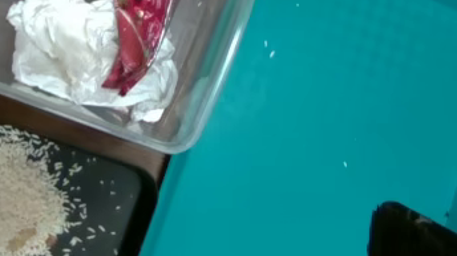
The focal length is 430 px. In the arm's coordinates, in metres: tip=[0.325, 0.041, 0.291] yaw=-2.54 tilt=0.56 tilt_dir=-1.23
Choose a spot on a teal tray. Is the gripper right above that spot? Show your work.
Teal tray: at (355, 122)
Spot straight below the gripper: (114, 136)
Gap right in the image: about 0.234 m
Gap up in the image: about 0.008 m
Image right, in the arm's axes = (cos(yaw), sin(yaw)) = (cos(-2.54), sin(-2.54)) = (-0.824, -0.566)
Image up, in the arm's axes = (-sin(yaw), cos(yaw)) = (0.566, -0.824)
Move = gap right * image right + gap up * image up = 0.234 * (-0.824, -0.566) + 0.008 * (0.566, -0.824) = (-0.188, -0.139) m
Goal = tip + move = (0.325, 0.041) + (-0.188, -0.139) = (0.137, -0.098) m
Length of the move = sqrt((-0.188)^2 + (-0.139)^2) = 0.234 m
Lined up (within 0.02 m)? 0.234 >= 0.02, so no
